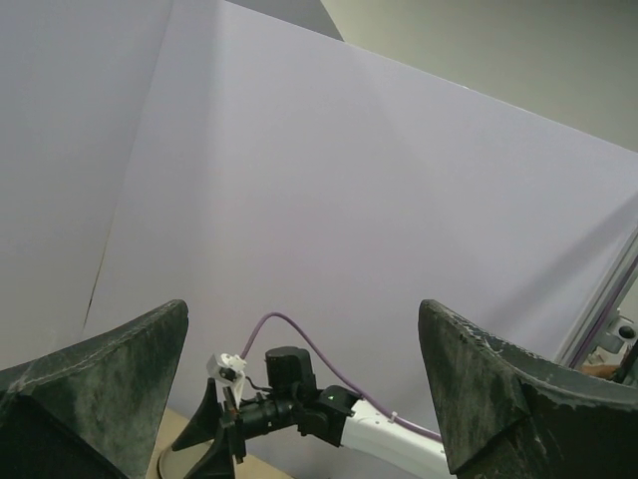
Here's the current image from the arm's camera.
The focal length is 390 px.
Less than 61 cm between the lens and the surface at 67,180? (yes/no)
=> No.
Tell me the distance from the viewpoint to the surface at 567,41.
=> I'd say 201.3 cm.
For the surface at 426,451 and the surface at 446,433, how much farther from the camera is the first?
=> Something like 40.5 cm.
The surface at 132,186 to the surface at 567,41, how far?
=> They're about 225.0 cm apart.
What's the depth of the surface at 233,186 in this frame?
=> The surface at 233,186 sits about 86.2 cm away.
